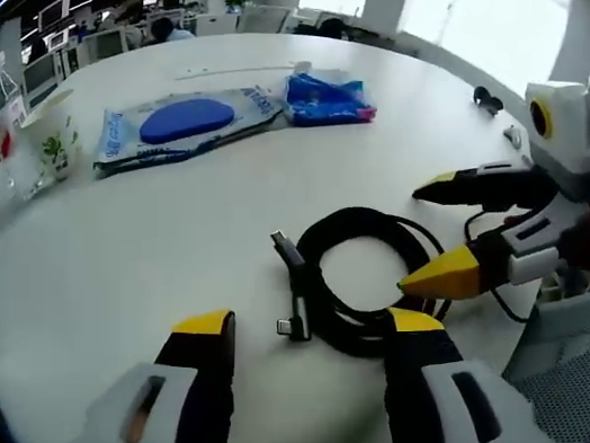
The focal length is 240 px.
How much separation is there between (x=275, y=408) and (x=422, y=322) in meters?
0.086

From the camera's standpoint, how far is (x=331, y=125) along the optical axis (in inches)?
11.17

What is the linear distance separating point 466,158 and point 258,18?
1758 mm

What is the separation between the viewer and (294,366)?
0.374 ft

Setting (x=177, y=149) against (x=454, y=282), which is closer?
(x=454, y=282)

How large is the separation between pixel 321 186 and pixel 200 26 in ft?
10.239

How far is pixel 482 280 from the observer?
0.092 meters

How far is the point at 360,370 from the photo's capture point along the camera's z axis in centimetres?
11.5

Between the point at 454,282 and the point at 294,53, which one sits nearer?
the point at 454,282

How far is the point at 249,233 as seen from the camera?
0.541ft

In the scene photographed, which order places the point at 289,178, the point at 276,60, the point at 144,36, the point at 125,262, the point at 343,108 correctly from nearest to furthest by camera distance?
the point at 125,262, the point at 289,178, the point at 343,108, the point at 276,60, the point at 144,36

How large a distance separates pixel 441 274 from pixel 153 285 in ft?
0.548

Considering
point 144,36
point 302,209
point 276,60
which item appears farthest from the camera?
point 144,36

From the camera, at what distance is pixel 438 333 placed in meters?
0.078

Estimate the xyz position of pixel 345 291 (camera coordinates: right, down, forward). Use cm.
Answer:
(3.2, 4.5, 14.7)

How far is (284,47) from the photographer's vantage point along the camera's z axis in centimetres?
57.4

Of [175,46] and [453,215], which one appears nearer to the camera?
[453,215]

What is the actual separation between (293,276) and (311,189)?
90 millimetres

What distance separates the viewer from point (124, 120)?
21.6 cm

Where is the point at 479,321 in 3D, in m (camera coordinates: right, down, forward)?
(0.147, 0.083, 0.137)

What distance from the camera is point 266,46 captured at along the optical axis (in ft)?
1.861

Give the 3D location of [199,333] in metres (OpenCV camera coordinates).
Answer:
(-0.039, 0.046, 0.085)

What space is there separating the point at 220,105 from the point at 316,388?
0.949 ft
